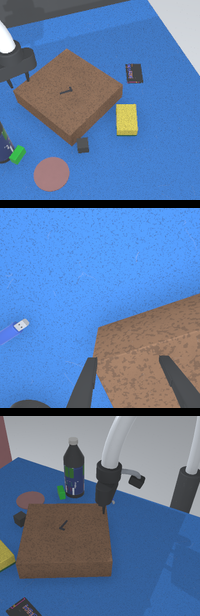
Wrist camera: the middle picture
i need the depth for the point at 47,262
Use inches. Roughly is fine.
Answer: Approximately 7 inches.
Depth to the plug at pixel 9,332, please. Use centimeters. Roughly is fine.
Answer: Approximately 18 centimeters.
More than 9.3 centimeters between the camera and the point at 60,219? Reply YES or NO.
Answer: YES.
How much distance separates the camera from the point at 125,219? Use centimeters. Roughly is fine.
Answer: Approximately 15 centimeters.
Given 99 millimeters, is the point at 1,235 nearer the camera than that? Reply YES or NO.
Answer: NO.
